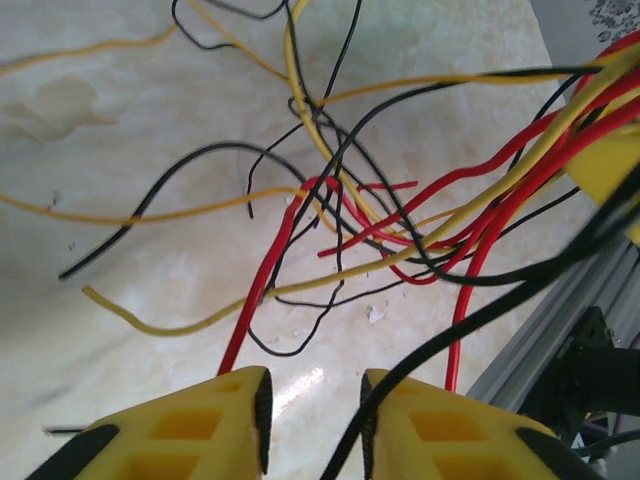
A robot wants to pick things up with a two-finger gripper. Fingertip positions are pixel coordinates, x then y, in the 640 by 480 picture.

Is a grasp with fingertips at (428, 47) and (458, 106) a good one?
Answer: No

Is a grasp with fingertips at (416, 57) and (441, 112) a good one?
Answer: Yes

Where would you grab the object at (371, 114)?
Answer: [[385, 71], [406, 115]]

